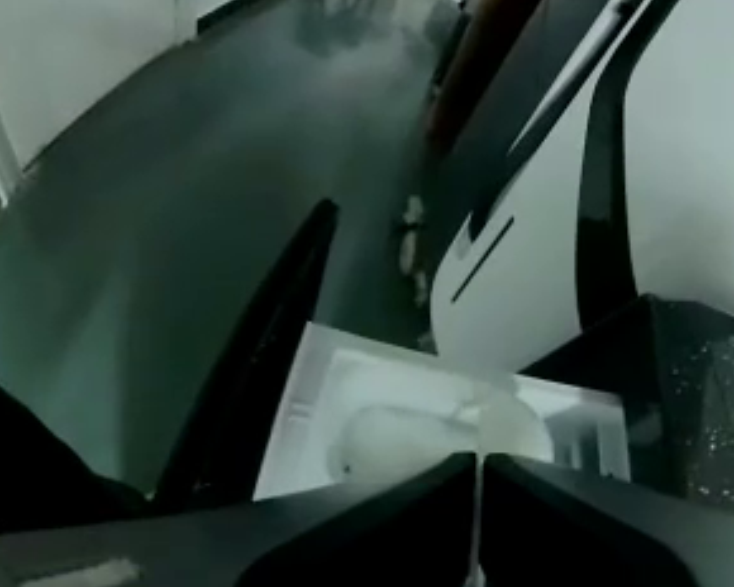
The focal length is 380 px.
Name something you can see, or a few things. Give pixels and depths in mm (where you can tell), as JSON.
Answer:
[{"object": "translucent scoop", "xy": [477, 421]}, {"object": "washing machine", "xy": [694, 115], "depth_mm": 256}, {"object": "white detergent drawer", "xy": [350, 438], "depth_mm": 180}]

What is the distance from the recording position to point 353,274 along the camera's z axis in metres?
1.064

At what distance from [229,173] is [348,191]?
0.375m

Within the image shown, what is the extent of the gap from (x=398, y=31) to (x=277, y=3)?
0.727 m

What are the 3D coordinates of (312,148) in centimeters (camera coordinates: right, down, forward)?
(-20.4, -50.0, 131.8)

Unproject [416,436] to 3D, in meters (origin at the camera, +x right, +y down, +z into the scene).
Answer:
(0.022, 0.071, 0.184)

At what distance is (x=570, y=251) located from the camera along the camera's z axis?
0.417 m

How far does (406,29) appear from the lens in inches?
81.59

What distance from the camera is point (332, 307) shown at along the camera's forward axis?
39.44 inches

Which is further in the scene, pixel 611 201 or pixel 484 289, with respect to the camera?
pixel 484 289

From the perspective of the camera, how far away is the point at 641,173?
32.3cm

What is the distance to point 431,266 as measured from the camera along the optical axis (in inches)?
35.27

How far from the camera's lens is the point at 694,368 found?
12.2cm

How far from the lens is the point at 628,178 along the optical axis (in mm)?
337

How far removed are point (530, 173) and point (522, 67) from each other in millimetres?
225

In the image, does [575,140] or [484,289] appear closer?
[575,140]

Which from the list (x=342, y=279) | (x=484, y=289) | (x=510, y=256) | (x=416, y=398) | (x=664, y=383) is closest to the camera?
(x=664, y=383)

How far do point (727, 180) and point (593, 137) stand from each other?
172 mm
